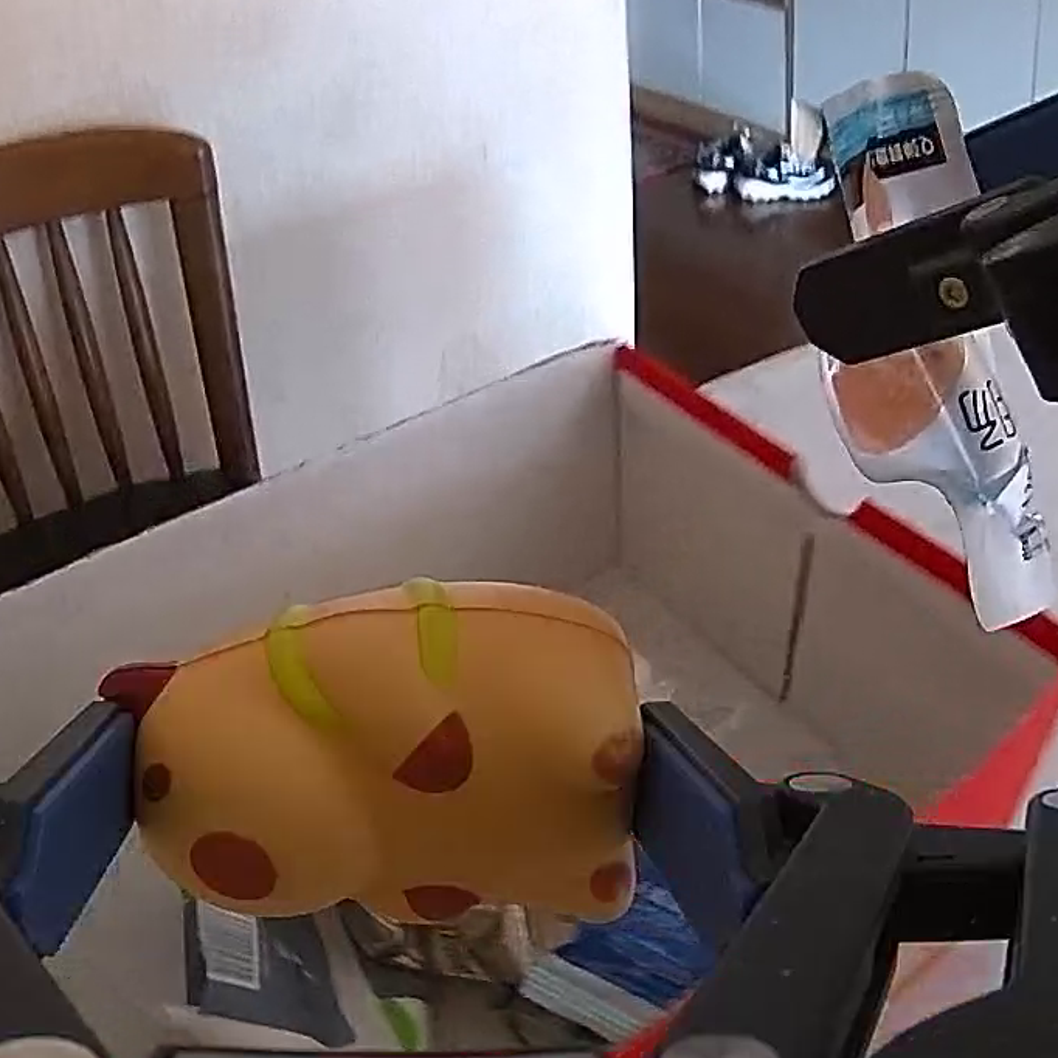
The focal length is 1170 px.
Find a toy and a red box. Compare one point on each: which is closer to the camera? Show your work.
Toy: pixel (393, 762), depth ~ 13.5 cm
Red box: pixel (936, 591), depth ~ 31.3 cm
Depths: 13.5 < 31.3
Closer: toy
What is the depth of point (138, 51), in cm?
99.8
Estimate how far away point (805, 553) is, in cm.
36.2
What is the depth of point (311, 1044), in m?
0.26
